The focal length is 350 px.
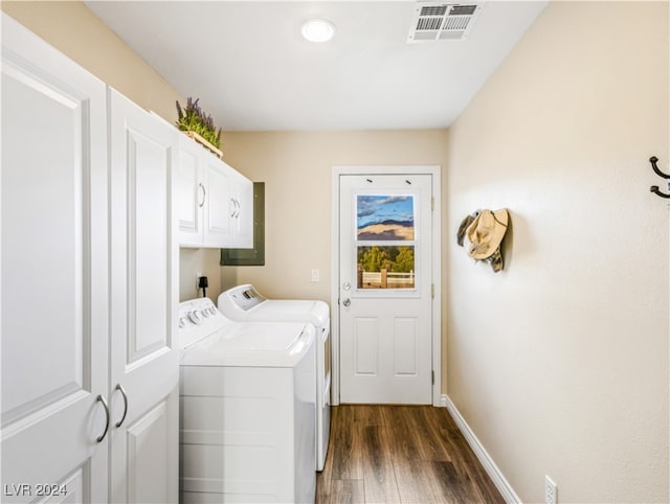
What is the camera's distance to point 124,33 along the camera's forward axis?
1.75 meters

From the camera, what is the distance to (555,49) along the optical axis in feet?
4.86

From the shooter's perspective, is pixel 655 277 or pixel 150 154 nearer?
pixel 655 277

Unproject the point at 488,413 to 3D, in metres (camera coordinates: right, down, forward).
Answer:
(0.95, 1.01, 2.21)

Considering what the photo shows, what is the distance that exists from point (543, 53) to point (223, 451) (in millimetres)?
2231

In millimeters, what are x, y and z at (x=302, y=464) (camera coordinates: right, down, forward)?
(-151, 973, 1620)

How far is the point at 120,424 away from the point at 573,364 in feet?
5.24

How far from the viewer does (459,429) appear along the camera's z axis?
2734 mm

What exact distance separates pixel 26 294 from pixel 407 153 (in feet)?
9.46

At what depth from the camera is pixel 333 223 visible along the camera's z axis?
3150 mm

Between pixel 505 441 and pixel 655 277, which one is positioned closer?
pixel 655 277

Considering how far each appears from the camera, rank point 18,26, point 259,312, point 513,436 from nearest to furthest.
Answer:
point 18,26
point 513,436
point 259,312

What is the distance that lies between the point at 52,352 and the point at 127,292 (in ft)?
0.94

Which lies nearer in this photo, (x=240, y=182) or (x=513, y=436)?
(x=513, y=436)

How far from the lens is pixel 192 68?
2062 mm

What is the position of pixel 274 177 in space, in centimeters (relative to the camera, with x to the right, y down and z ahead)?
(-54, -67, 318)

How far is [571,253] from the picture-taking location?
1.39m

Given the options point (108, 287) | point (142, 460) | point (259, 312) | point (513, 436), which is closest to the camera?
point (108, 287)

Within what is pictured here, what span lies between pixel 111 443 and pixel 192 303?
1.07 metres

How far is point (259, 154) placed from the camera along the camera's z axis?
3.19 meters

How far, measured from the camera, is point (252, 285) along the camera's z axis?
3.13m

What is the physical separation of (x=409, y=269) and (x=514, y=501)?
178 cm

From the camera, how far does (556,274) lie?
1.48 metres
